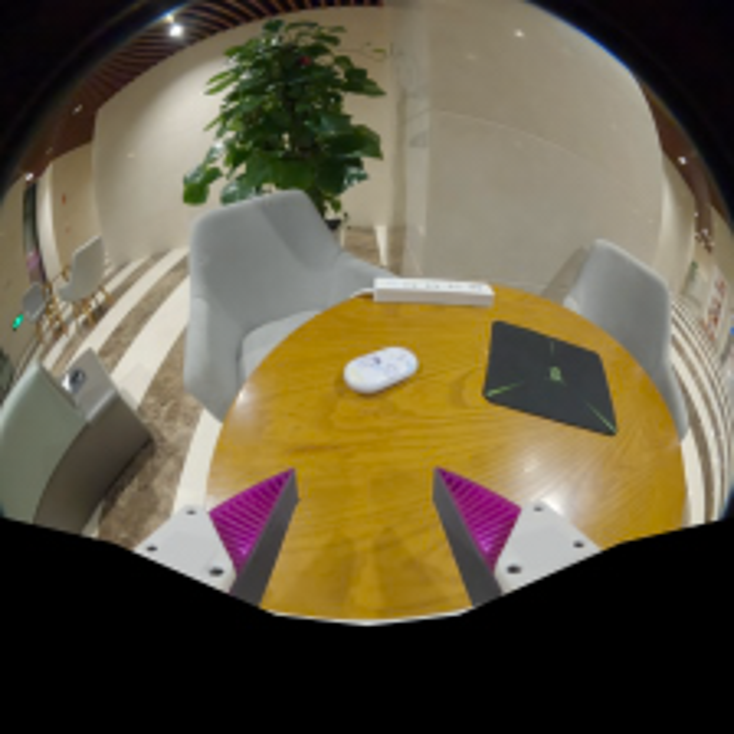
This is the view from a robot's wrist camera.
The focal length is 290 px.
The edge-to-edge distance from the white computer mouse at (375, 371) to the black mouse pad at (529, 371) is 0.097 metres.
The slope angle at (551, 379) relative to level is 1°.
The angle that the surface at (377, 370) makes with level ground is 9°.
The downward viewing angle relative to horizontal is 44°.
